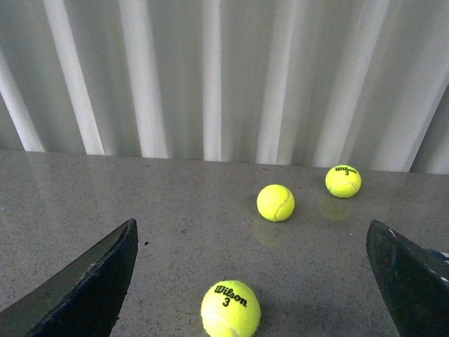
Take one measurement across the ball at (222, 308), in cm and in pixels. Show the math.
Actual span: about 6.5 cm
Edge pixels: (201, 308), (259, 308)
Span in pixels = 259 - 201 = 58 px
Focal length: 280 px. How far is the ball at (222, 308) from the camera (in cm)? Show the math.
Depth = focal length * actual span / span in pixels = 280 * 6.5 / 58 = 31.4 cm
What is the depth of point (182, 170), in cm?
65.3
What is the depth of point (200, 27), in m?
0.538
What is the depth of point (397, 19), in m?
0.512
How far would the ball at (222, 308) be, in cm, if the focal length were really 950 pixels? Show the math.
Depth = focal length * actual span / span in pixels = 950 * 6.5 / 58 = 106.5 cm
